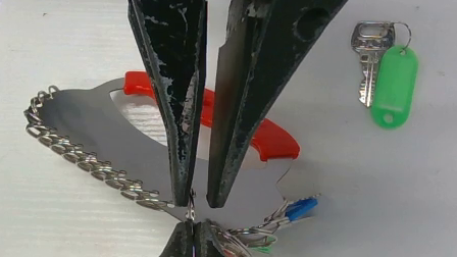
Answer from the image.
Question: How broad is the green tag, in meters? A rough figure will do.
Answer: About 0.02 metres.

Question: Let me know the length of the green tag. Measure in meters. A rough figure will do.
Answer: About 0.05 metres.

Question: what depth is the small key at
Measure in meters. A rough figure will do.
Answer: About 0.24 metres.

